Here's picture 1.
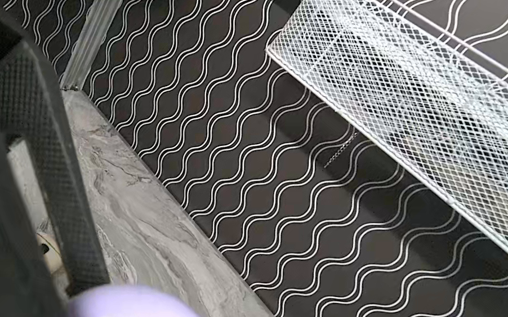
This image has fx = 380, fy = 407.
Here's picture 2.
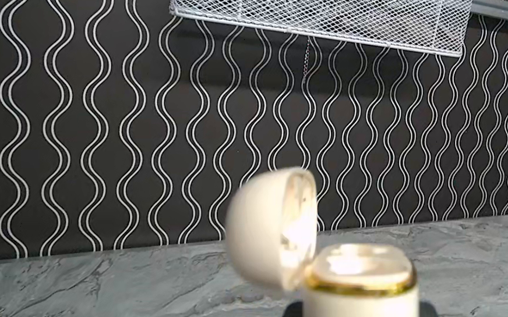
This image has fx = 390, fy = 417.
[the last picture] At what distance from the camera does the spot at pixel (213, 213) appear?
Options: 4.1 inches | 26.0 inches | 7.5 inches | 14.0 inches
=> 26.0 inches
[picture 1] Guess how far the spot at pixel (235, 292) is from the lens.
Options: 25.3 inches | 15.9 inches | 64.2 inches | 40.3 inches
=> 25.3 inches
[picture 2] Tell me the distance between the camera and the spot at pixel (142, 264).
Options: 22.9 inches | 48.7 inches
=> 22.9 inches
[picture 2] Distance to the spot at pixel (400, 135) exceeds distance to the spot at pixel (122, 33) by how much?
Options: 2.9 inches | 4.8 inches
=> 4.8 inches
